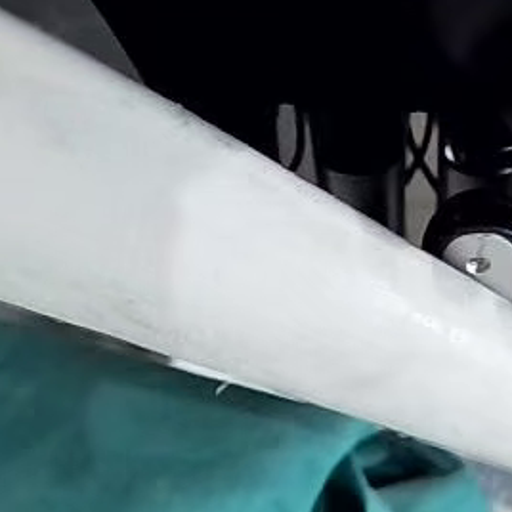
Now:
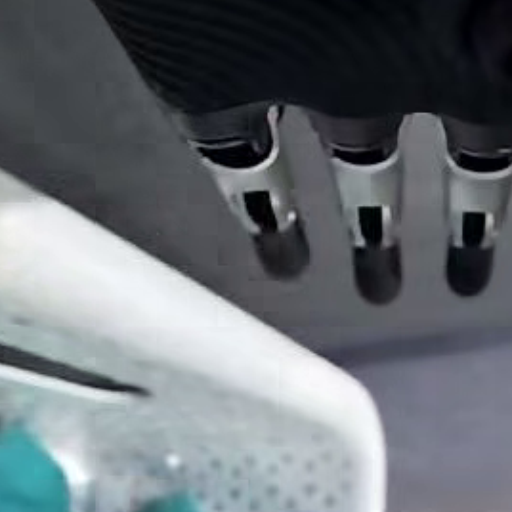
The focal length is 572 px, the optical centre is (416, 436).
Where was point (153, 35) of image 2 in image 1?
on the gripper
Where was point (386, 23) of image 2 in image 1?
on the gripper
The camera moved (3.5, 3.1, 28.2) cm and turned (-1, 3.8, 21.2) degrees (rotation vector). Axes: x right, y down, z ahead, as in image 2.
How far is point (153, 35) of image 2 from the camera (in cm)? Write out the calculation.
Match in image 1: it moves with the camera, so can't triangulate
Depth by eye ≈ 6.9 cm
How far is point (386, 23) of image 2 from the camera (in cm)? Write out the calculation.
Match in image 1: it moves with the camera, so can't triangulate
Depth by eye ≈ 5.9 cm
